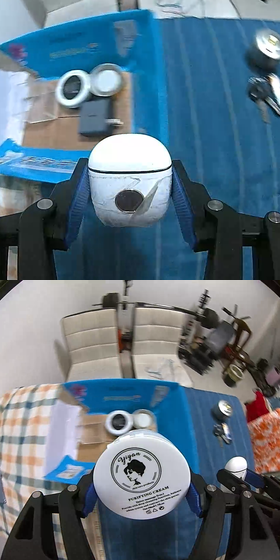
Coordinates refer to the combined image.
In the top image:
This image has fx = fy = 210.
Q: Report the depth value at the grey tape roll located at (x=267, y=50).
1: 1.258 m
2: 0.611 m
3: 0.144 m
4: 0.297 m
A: 4
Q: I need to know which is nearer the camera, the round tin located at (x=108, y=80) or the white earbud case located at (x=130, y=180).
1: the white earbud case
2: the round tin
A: 1
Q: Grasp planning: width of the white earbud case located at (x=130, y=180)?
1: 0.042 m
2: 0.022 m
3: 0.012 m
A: 1
